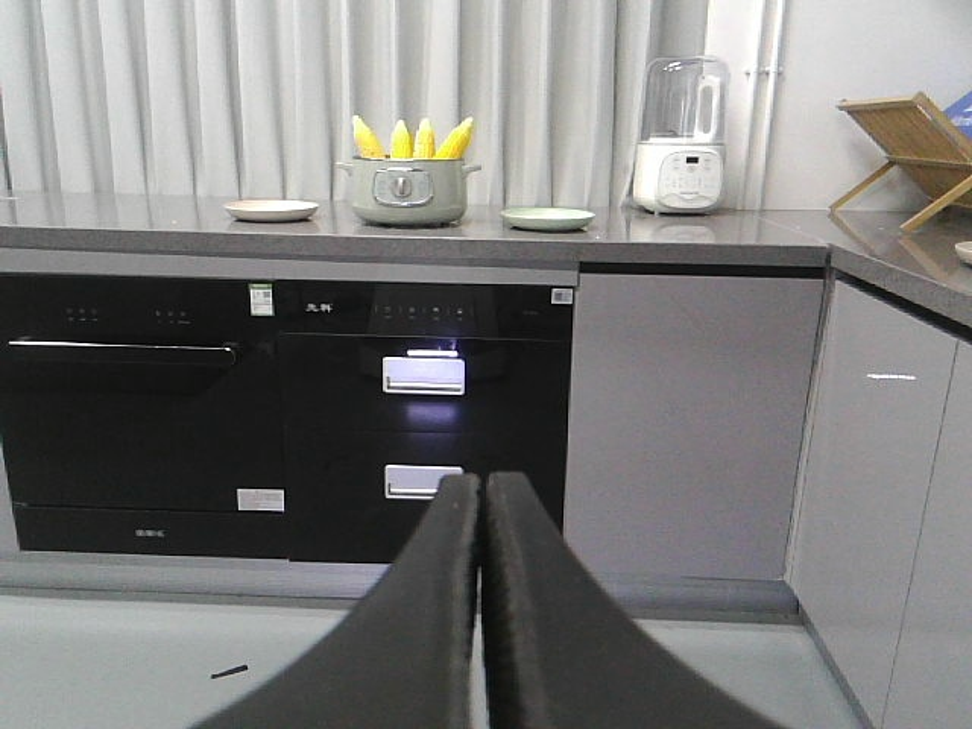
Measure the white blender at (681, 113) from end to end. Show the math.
Real size: about 35.4 cm
Opposite edges: (676, 211), (684, 58)
Size in pixels = sqrt((684 - 676)^2 + (211 - 58)^2) = 153 px
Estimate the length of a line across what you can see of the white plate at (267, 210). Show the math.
Real size: about 17.8 cm
Opposite edges: (227, 210), (315, 210)
Size in pixels = 315 - 227 = 88 px
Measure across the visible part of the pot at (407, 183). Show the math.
Real size: about 12.6 cm
Opposite edges: (406, 225), (408, 160)
Size in pixels = sqrt((408 - 406)^2 + (225 - 160)^2) = 65 px
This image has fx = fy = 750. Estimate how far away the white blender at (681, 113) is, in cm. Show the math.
Depth = focal length * real size / size in pixels = 750 * 35.4 / 153 = 173.5 cm
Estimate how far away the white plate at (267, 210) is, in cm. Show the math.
Depth = focal length * real size / size in pixels = 750 * 17.8 / 88 = 151.7 cm
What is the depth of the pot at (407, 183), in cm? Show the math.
Depth = focal length * real size / size in pixels = 750 * 12.6 / 65 = 145.4 cm
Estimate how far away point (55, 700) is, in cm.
136.9
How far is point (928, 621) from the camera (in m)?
1.050
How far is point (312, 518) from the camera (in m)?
1.608
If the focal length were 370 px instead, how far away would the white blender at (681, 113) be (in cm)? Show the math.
Depth = focal length * real size / size in pixels = 370 * 35.4 / 153 = 85.6 cm
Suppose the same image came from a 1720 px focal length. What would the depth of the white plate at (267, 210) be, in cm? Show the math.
Depth = focal length * real size / size in pixels = 1720 * 17.8 / 88 = 347.9 cm
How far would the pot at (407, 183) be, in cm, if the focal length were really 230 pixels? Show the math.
Depth = focal length * real size / size in pixels = 230 * 12.6 / 65 = 44.6 cm
